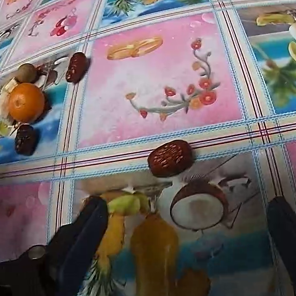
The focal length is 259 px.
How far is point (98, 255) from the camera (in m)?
0.140
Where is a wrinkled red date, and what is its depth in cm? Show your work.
Location: (171, 157)
Opposite edges: (148, 167), (193, 151)
Span in the image = sqrt((193 - 148)^2 + (167 - 151)^2) = 48 px
True span: about 2.9 cm
Depth = focal length * true span / span in the image = 259 * 2.9 / 48 = 15.6 cm
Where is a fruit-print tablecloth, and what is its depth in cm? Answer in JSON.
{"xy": [172, 76], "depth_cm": 20.1}
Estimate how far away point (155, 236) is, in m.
0.142
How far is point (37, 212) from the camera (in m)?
0.162
